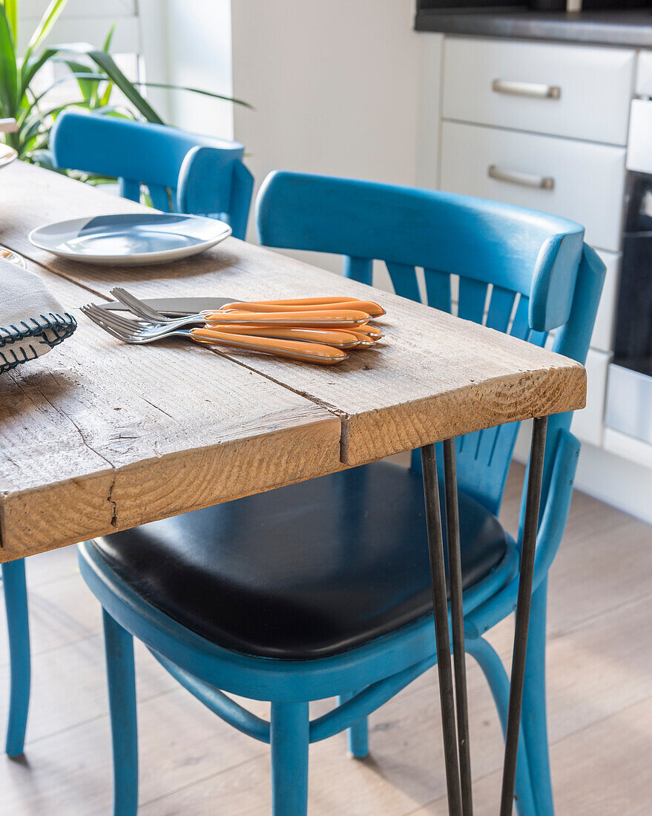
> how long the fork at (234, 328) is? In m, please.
0.23 m
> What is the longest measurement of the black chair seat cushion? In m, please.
0.37 m
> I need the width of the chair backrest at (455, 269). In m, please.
0.37 m
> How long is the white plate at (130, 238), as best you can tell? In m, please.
0.20 m
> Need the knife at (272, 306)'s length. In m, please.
0.24 m
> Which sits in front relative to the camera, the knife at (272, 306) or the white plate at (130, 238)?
The knife
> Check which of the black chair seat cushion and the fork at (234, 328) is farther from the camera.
The black chair seat cushion
